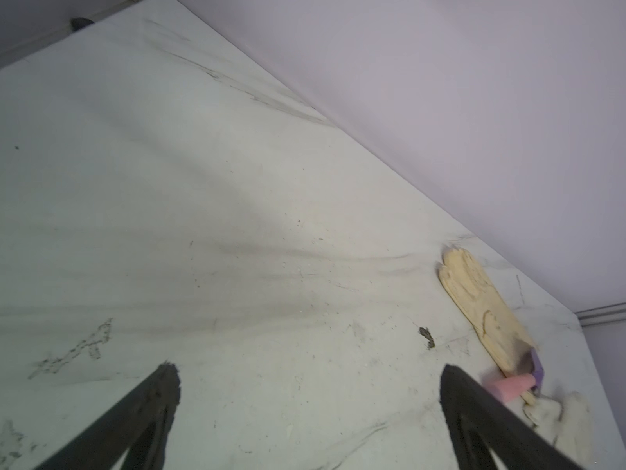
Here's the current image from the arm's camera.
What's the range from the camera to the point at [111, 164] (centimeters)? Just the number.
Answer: 24.2
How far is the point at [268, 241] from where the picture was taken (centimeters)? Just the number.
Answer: 29.7
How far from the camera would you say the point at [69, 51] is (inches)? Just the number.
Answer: 10.5
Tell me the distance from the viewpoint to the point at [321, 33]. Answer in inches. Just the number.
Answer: 15.7
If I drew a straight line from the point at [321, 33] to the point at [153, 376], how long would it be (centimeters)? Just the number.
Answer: 45.9
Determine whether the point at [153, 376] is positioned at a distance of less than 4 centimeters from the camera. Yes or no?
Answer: No
